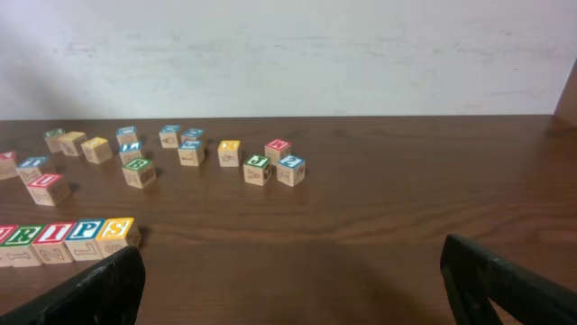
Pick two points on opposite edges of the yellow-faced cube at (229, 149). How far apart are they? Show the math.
Physical span ≈ 4.1 cm
Opposite edges: (229, 140), (229, 166)
Apparent span = 166 − 140 = 26 px
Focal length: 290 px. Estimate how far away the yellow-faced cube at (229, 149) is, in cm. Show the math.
Distance = focal length × physical span ÷ apparent span = 290 × 4.1 ÷ 26 = 45.7 cm
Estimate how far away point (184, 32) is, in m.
0.54
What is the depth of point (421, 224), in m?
0.34
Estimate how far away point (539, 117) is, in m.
0.60
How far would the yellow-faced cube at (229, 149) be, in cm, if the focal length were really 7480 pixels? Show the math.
Distance = focal length × physical span ÷ apparent span = 7480 × 4.1 ÷ 26 = 1179.5 cm
